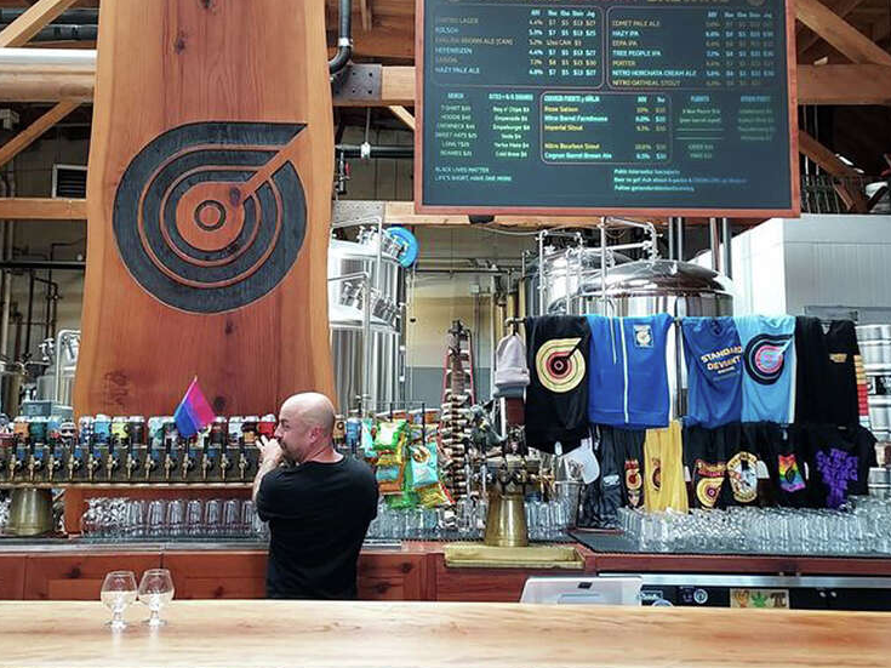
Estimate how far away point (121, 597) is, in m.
2.15
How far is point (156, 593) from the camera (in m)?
2.17
